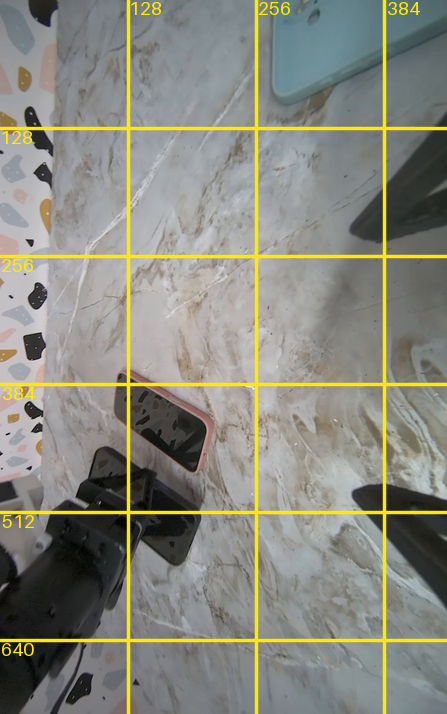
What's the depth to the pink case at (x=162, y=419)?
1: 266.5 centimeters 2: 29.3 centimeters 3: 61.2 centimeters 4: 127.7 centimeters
2: 29.3 centimeters
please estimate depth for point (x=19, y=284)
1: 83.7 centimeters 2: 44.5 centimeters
2: 44.5 centimeters
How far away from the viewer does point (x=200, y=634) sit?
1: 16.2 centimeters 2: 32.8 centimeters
2: 32.8 centimeters
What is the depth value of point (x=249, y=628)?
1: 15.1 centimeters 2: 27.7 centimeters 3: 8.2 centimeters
2: 27.7 centimeters
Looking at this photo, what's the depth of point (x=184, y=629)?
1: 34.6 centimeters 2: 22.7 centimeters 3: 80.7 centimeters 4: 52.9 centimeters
1: 34.6 centimeters
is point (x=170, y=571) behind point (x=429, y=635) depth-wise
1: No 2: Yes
2: Yes
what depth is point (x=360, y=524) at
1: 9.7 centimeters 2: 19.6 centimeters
2: 19.6 centimeters
